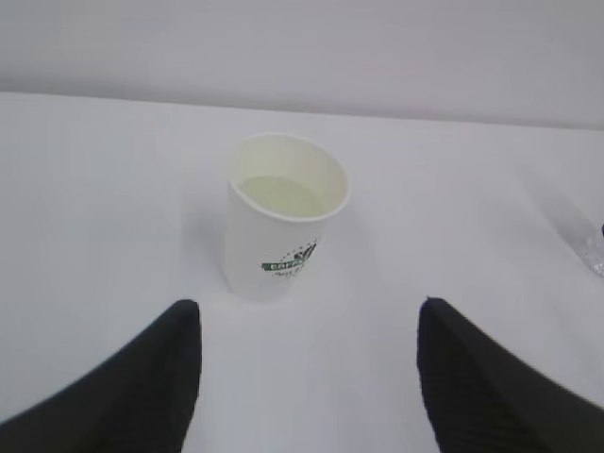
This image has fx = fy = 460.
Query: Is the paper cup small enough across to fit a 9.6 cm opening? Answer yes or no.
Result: yes
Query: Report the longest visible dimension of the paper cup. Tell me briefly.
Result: Roughly 13.1 cm at its longest.
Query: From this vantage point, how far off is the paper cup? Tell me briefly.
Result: Close to 29.2 cm.
